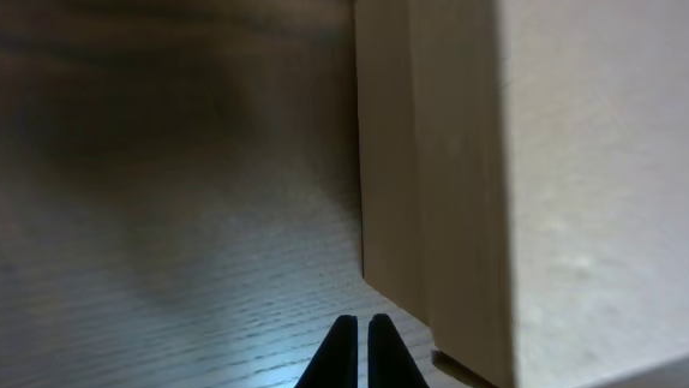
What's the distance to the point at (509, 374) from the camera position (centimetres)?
8.7
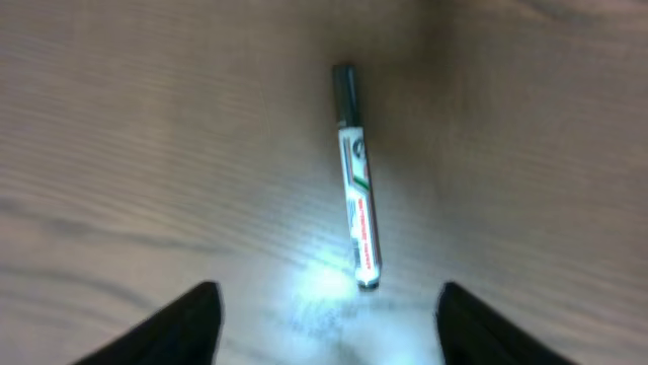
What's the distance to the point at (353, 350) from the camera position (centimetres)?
21.9
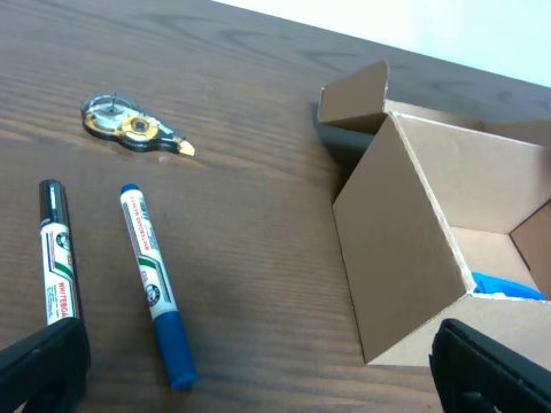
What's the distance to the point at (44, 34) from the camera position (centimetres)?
36.4
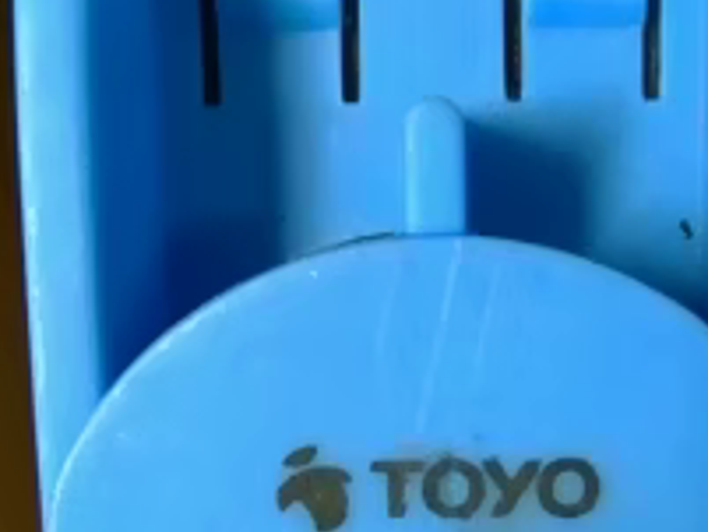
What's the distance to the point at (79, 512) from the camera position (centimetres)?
7.3
